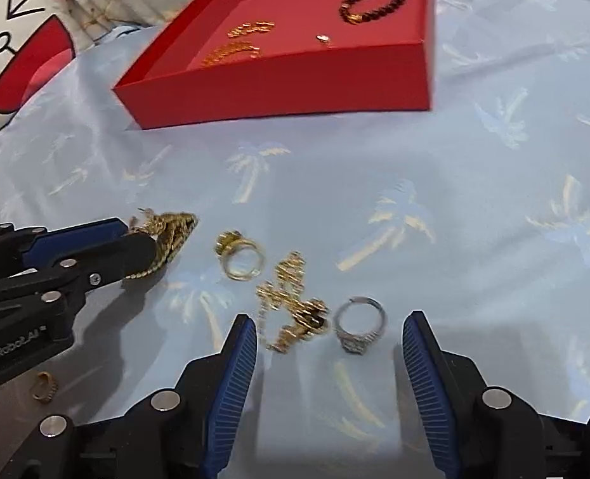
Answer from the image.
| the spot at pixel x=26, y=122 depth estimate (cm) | 45.9 |
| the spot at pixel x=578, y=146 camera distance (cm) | 18.1 |
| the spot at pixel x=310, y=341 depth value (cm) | 15.4 |
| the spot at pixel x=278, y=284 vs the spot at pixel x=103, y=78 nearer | spot at pixel x=278, y=284 |
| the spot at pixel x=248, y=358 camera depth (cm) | 11.4 |
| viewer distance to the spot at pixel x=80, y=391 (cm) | 16.2 |
